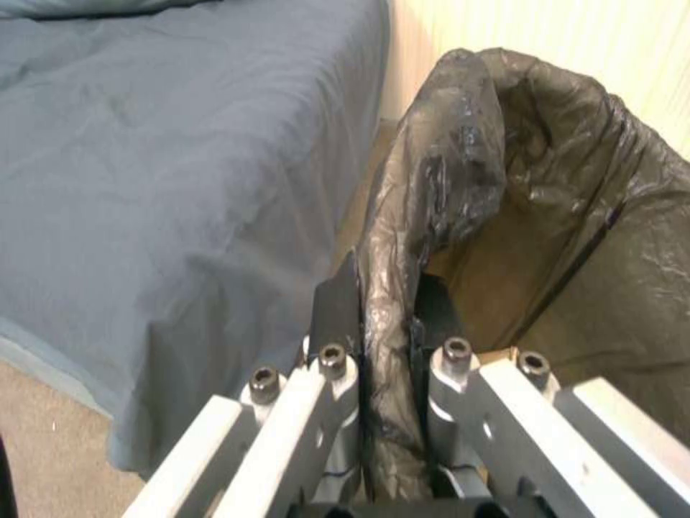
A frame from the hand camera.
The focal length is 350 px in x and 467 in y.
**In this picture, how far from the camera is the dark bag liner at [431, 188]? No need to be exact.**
12 cm.

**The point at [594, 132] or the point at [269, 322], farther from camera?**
Probably the point at [269, 322].

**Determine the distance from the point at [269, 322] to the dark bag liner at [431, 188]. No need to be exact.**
About 26 cm apart.

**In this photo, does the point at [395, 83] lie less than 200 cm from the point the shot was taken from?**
Yep

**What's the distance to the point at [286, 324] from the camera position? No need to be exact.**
37 cm.

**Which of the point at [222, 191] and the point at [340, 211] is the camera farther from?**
The point at [340, 211], I'd say.

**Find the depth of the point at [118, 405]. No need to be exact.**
24 cm.

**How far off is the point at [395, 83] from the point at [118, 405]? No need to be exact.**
Roughly 85 cm.

